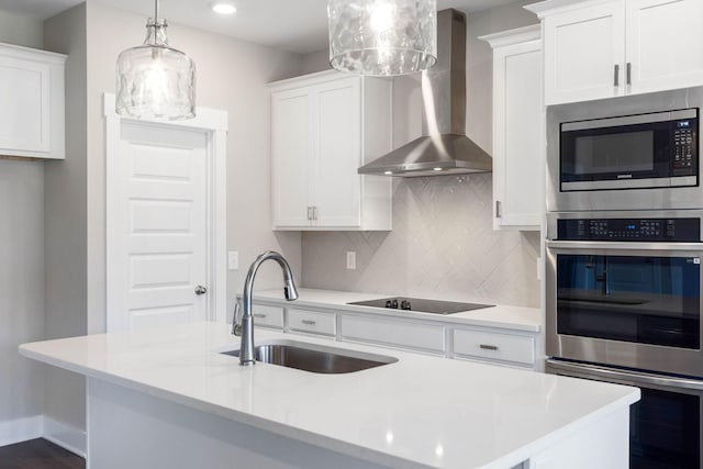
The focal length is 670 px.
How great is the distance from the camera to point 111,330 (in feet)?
13.2

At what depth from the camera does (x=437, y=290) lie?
4.32 metres

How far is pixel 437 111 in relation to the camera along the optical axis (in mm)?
3994

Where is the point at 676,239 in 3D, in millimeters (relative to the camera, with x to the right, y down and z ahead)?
(1341, 23, 2764)

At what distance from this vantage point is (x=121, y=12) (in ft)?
13.4

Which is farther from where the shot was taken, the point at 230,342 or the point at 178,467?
the point at 230,342

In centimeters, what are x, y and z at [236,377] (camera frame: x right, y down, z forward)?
(-36, 44, 208)

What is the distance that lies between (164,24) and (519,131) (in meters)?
1.94

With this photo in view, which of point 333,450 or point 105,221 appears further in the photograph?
point 105,221

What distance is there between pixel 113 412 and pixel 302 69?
10.9 feet

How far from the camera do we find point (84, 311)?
3957mm

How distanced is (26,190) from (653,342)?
370cm

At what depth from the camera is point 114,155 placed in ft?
13.3

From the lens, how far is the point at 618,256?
2.94 metres

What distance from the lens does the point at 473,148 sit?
3.82m

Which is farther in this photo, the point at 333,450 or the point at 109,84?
the point at 109,84

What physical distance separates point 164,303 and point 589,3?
119 inches

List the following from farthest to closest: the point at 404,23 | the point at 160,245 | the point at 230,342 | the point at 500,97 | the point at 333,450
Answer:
the point at 160,245 > the point at 500,97 > the point at 230,342 > the point at 404,23 > the point at 333,450

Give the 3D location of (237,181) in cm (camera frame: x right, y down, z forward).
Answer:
(-81, -37, 475)

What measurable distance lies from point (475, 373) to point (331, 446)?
77cm

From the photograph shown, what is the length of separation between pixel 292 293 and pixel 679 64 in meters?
1.86

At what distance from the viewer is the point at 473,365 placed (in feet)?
7.43

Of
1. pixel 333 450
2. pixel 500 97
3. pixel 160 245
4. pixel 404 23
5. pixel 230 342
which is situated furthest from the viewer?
pixel 160 245
